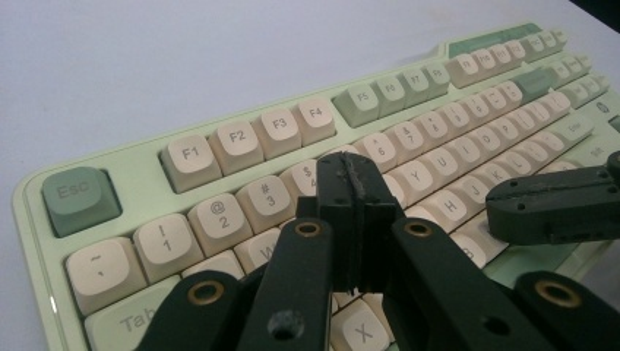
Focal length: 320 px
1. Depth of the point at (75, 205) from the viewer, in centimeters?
9.7
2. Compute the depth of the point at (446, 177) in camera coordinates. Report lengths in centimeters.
14.8
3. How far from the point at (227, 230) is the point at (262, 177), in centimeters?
2.4
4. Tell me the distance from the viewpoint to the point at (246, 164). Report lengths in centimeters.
12.7
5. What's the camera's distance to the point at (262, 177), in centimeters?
12.0
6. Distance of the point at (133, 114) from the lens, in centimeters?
16.6
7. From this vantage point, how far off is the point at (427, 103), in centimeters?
17.6
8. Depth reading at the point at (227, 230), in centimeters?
10.7
